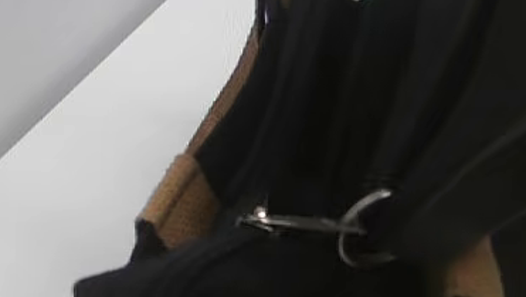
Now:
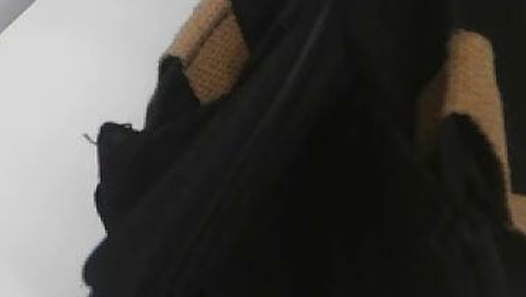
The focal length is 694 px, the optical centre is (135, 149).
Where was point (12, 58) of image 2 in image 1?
[18, 174]
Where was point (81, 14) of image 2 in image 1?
[84, 130]
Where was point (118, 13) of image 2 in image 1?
[119, 128]
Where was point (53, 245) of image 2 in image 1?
out of view
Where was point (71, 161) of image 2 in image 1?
[76, 274]
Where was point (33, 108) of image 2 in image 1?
[38, 222]
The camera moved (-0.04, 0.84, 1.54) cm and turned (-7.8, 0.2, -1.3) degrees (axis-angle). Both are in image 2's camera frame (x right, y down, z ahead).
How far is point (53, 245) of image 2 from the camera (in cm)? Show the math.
Match in image 1: out of view, so can't triangulate
Depth by eye ≈ 33.5 cm
